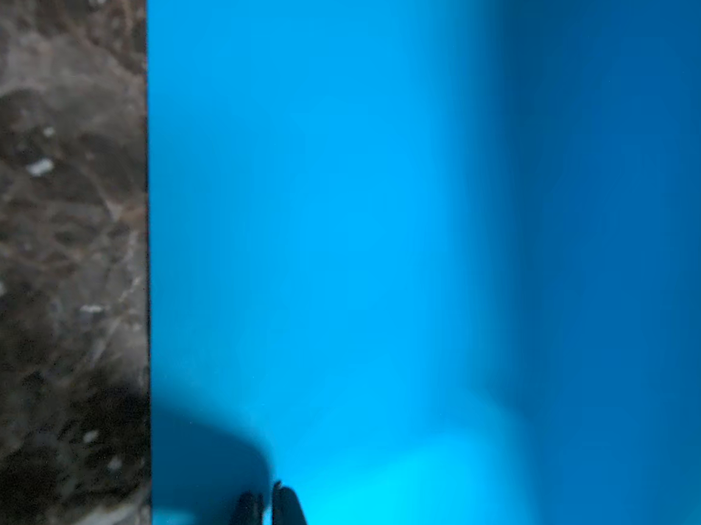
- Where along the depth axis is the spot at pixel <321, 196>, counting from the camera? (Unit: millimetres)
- ~88 mm
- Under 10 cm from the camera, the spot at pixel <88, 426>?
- yes
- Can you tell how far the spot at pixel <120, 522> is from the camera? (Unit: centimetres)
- ~6.9 cm
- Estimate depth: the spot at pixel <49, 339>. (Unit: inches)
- ~2.3 in
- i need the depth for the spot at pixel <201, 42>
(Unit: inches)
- ~2.7 in
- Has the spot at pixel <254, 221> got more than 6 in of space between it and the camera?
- no
